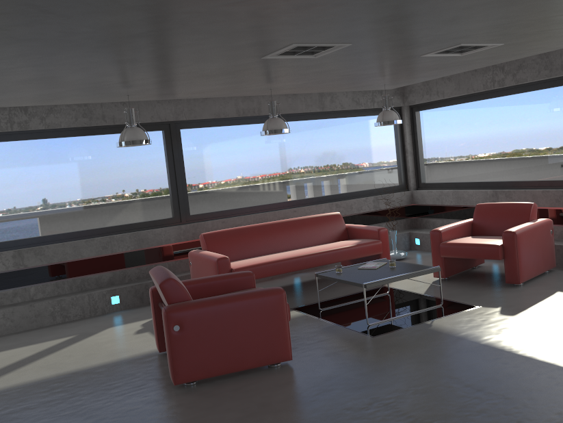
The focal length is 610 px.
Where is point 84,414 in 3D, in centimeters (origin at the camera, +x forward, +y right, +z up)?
(462, -149, -153)

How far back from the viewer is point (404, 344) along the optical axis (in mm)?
5427

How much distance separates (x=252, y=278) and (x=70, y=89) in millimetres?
2554

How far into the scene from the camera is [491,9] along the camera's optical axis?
13.8 feet

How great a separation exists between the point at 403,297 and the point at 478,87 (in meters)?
3.78

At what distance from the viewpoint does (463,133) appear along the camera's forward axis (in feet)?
31.9

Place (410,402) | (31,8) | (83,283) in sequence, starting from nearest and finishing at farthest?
(31,8) < (410,402) < (83,283)

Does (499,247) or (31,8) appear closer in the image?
(31,8)

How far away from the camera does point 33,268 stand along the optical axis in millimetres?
7815

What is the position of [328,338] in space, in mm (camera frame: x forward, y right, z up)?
(5853, 449, -1223)

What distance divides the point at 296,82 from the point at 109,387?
398 cm

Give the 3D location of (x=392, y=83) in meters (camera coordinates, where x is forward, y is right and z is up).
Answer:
(8.42, 1.54, 1.78)

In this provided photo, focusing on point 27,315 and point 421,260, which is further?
point 421,260

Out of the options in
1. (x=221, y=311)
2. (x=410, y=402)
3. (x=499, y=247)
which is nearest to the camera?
(x=410, y=402)

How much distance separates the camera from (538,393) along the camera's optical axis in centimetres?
412

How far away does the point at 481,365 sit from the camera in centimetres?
474

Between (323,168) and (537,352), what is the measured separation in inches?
222

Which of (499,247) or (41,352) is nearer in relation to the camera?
(41,352)

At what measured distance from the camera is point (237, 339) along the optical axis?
198 inches

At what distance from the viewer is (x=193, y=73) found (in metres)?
5.69

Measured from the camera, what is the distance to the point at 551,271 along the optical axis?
25.1ft

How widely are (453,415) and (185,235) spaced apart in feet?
18.1

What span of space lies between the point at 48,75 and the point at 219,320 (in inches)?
97.0
